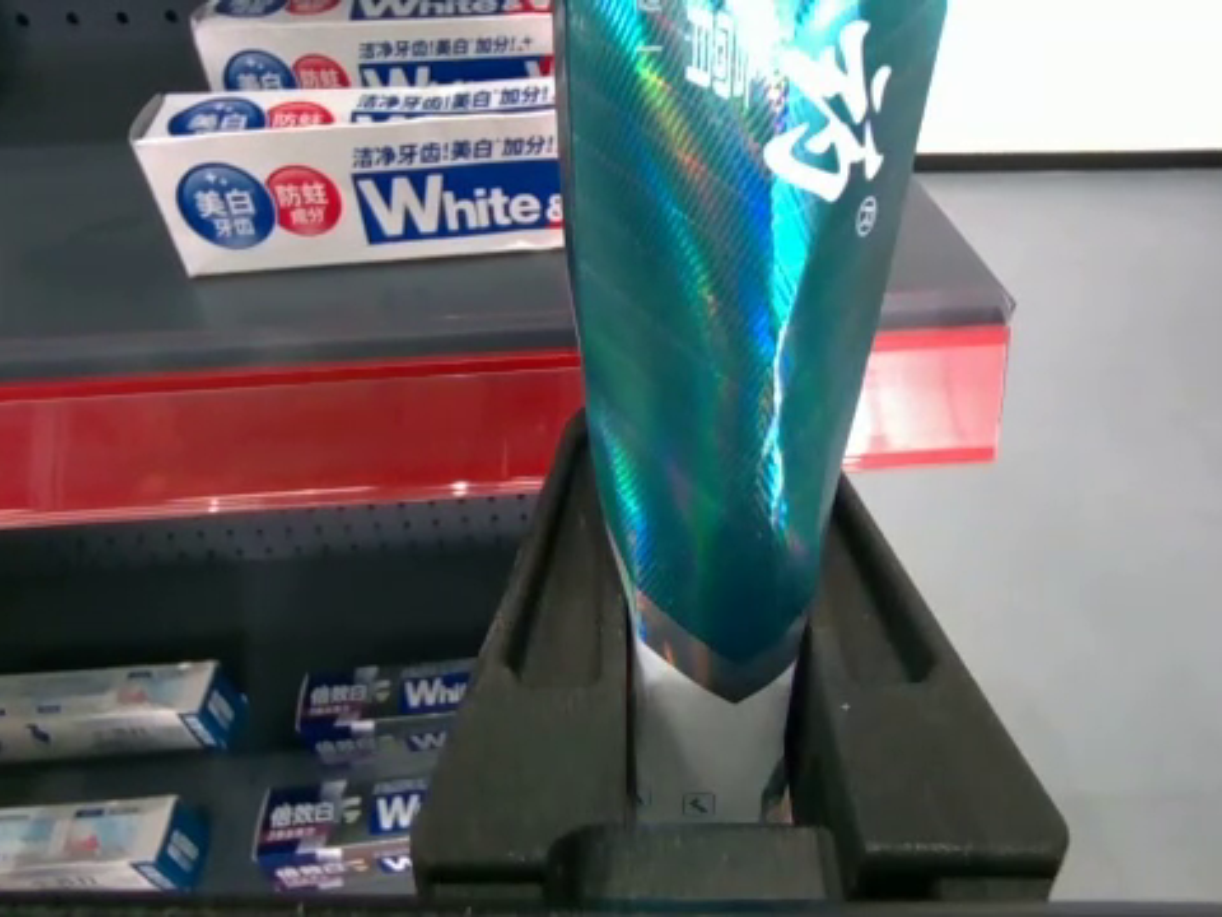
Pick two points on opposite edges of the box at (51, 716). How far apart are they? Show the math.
Physical size ≈ 5.9 cm
Edge pixels: (48, 674), (55, 758)
Size in pixels = √((55 − 48)² + (758 − 674)²) = 84 px
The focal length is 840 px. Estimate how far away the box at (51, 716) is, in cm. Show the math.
Depth = focal length × physical size / size in pixels = 840 × 5.9 / 84 = 59.0 cm
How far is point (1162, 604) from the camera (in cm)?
109.0
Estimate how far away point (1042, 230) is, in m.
1.738
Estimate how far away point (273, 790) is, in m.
0.559
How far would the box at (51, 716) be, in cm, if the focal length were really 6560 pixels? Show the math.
Depth = focal length × physical size / size in pixels = 6560 × 5.9 / 84 = 460.8 cm
